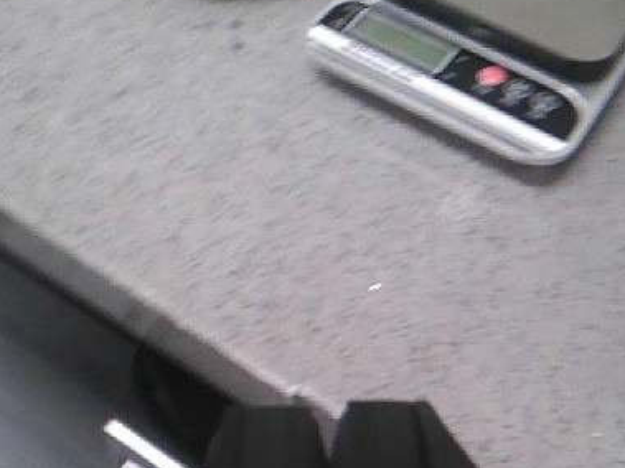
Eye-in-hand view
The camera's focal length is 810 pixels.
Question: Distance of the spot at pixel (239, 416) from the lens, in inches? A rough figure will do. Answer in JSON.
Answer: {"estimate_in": 4}

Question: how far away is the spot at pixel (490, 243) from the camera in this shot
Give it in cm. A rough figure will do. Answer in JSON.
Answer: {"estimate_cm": 37}

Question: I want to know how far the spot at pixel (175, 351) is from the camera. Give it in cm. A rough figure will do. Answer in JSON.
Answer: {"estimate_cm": 35}

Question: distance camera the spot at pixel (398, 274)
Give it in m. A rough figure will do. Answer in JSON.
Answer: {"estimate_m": 0.36}

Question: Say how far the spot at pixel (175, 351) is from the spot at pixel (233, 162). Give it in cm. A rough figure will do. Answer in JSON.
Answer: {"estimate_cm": 9}

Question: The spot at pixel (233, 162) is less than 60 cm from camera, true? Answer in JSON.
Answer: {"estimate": true}

